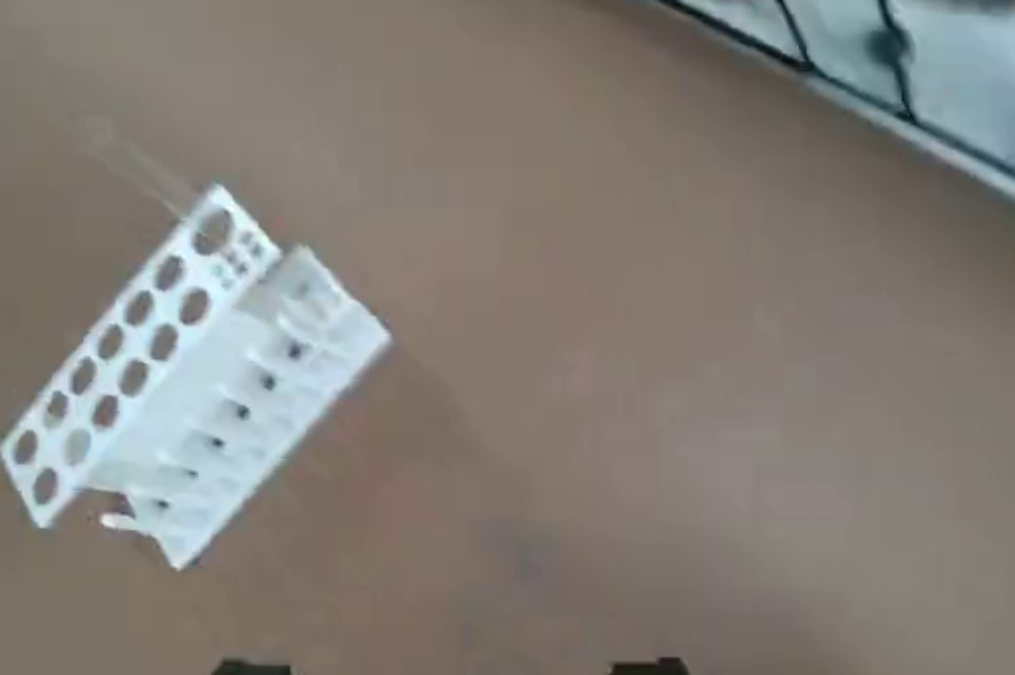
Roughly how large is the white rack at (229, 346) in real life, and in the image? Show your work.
Actual size ≈ 20.6 cm
Edge pixels: (103, 489), (311, 252)
Size in the image = √((311 − 103)² + (489 − 252)²) = 315 px
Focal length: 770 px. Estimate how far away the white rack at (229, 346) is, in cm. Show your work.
Depth = focal length × actual size ÷ size in the image = 770 × 20.6 ÷ 315 = 50.4 cm
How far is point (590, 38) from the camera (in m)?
0.49
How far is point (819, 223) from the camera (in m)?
0.41
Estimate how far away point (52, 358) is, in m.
0.62
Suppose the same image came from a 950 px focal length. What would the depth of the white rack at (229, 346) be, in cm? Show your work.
Depth = focal length × actual size ÷ size in the image = 950 × 20.6 ÷ 315 = 62.1 cm
